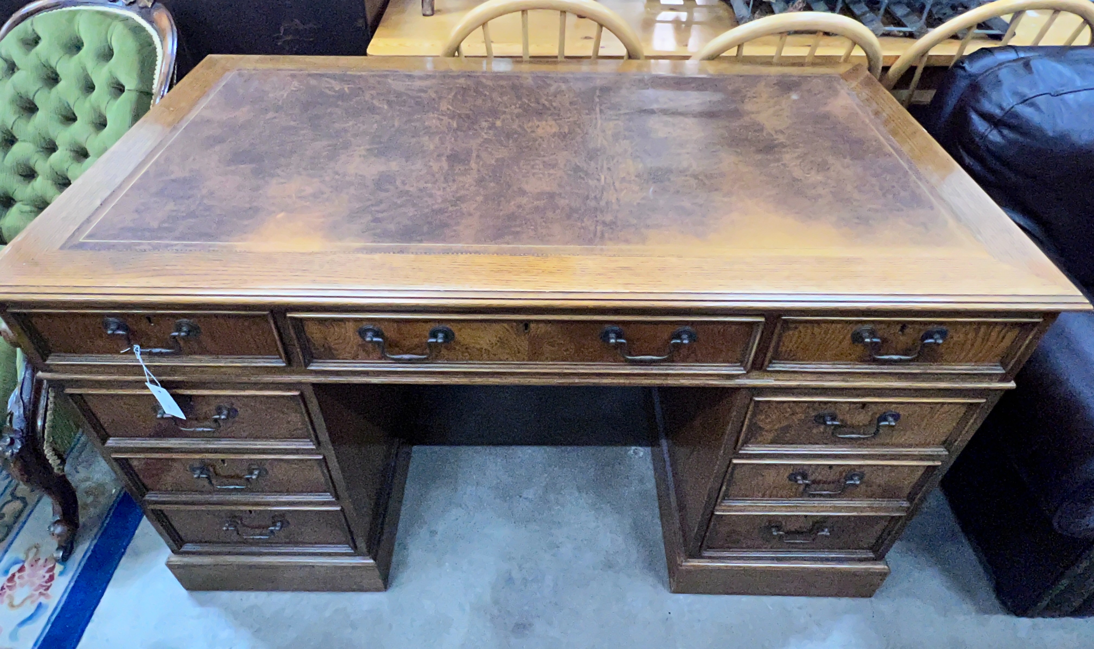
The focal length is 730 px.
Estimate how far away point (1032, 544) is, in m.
1.323
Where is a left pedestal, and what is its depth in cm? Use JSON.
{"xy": [261, 478], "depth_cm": 120.0}
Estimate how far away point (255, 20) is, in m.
1.608
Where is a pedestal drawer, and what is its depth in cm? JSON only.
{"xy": [899, 344], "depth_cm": 95.8}
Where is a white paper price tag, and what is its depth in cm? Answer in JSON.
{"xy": [159, 389], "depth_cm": 100.5}
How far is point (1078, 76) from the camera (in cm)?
133.5
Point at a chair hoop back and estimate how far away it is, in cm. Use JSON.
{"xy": [799, 24], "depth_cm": 144.6}
